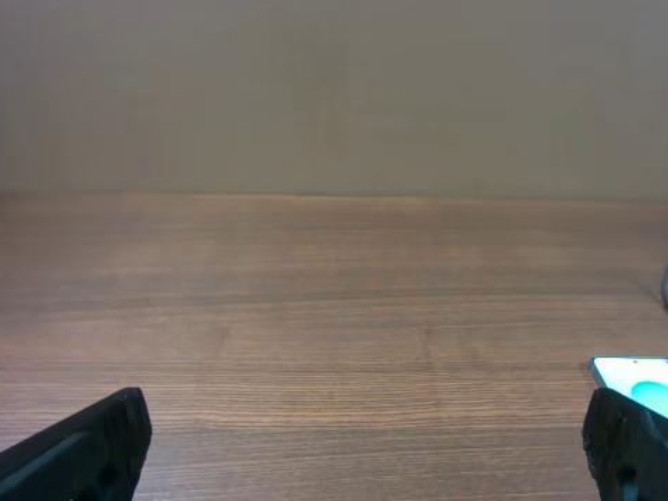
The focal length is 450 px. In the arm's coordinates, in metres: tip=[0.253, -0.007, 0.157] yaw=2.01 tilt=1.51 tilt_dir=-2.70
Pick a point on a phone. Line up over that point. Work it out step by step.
Phone: at (663, 397)
Spot straight below the gripper: below the picture
Offset right in the picture ≈ 0.217 m
Offset up in the picture ≈ 0.162 m
Picture right, in the arm's axes = (cos(yaw), sin(yaw)) = (cos(2.01), sin(2.01)) = (-0.425, 0.905)
Picture up, in the arm's axes = (-sin(yaw), cos(yaw)) = (-0.905, -0.425)
Move = offset right * picture right + offset up * picture up = 0.217 * (-0.425, 0.905) + 0.162 * (-0.905, -0.425) = (-0.239, 0.128) m
Target = tip + move = (0.253, -0.007) + (-0.239, 0.128) = (0.014, 0.121) m
Distance to move = sqrt((-0.239)^2 + 0.128^2) = 0.271 m
Lined up before the move (within 0.02 m)? 0.271 >= 0.02, so no
